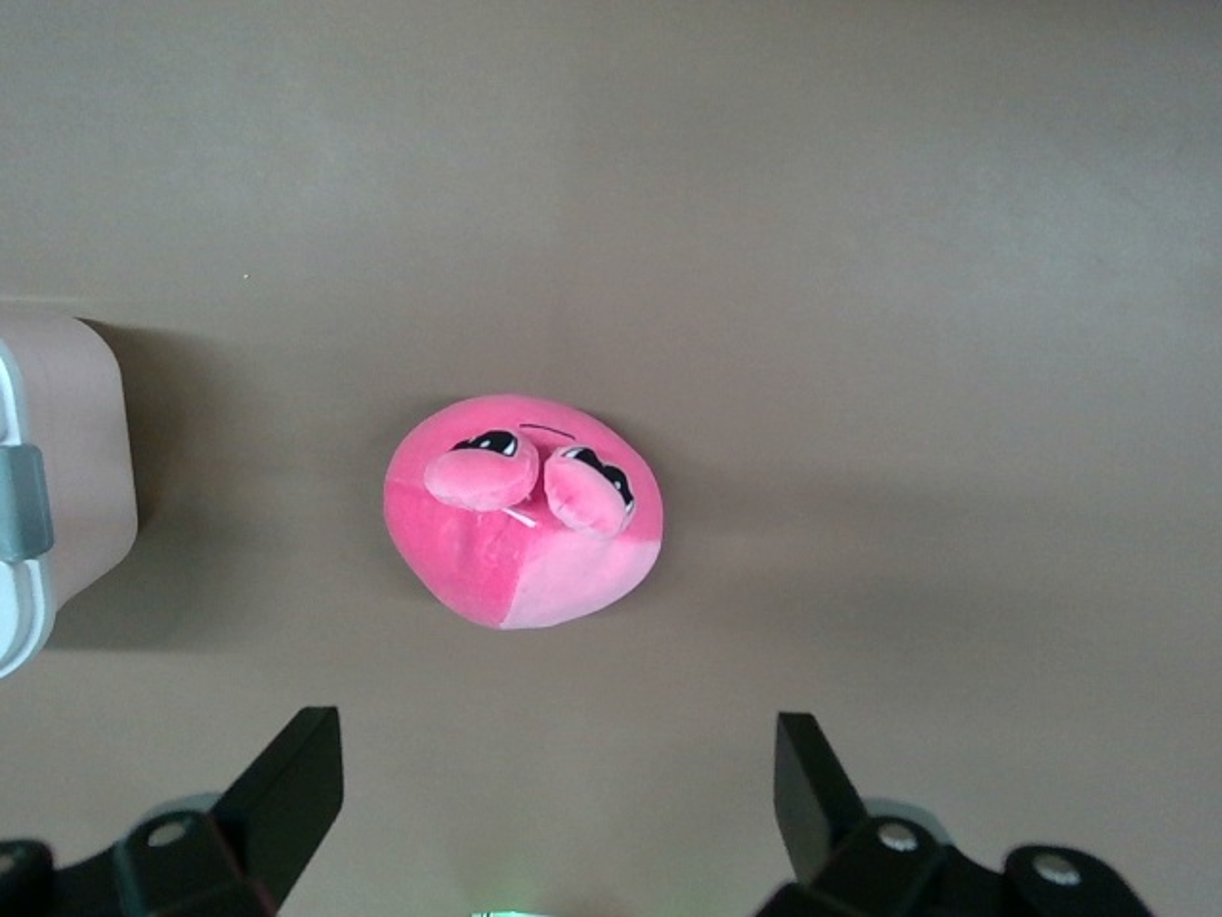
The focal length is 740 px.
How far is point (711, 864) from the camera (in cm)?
64.9
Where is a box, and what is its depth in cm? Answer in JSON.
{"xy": [48, 507], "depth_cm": 42.1}
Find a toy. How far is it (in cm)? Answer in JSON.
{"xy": [526, 535], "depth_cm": 42.6}
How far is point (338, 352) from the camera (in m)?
0.542
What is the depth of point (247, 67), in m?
0.497
